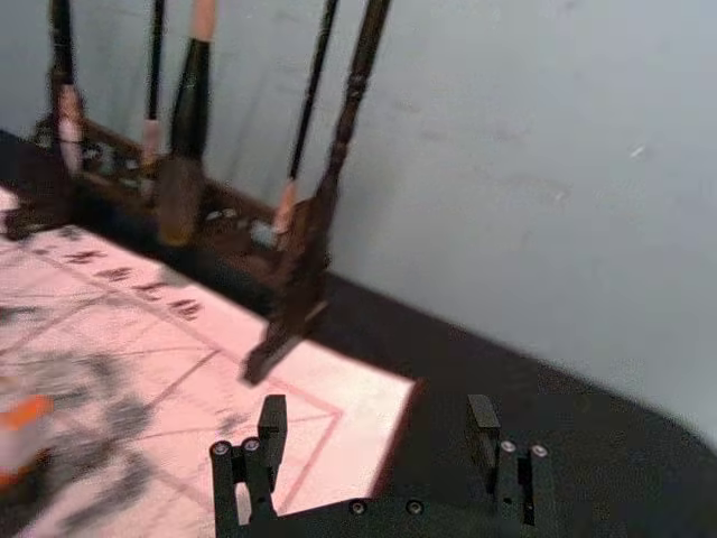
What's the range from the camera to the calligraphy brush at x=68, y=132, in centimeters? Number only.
34.3

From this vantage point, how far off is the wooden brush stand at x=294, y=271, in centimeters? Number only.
28.9

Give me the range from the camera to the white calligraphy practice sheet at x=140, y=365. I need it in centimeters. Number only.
29.1

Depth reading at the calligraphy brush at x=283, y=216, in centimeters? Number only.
28.9

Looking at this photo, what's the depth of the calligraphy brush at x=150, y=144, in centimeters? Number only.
31.5

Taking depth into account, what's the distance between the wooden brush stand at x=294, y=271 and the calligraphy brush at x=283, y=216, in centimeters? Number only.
3.6

